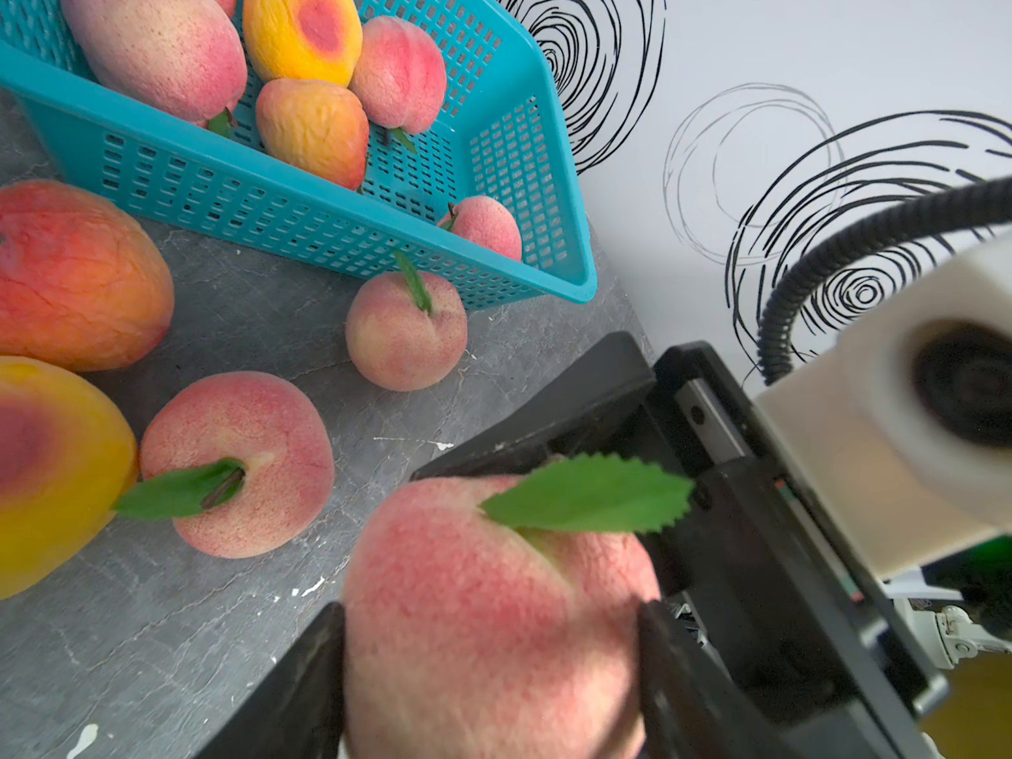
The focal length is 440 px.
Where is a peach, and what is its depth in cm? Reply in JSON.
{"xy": [491, 619], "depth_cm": 7.8}
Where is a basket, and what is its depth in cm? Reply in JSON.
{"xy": [174, 174], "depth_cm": 20.4}
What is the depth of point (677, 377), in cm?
14.5
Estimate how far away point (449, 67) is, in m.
0.405
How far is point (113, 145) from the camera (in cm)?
18.1
